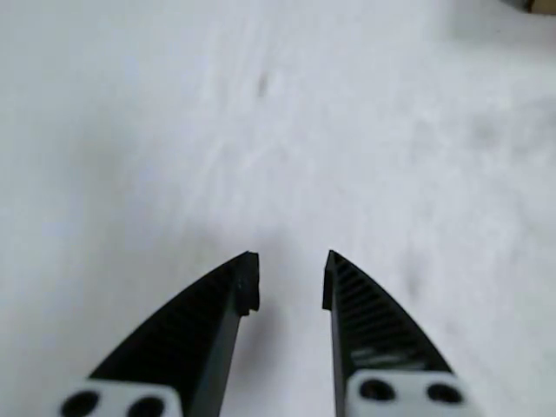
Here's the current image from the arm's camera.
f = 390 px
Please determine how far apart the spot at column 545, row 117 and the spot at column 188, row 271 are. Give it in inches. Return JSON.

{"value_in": 6.2}

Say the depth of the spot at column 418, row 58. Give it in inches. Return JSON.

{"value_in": 6.9}

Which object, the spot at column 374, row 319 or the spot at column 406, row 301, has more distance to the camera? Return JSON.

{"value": "spot at column 406, row 301"}

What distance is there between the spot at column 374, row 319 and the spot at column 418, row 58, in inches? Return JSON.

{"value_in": 5.1}

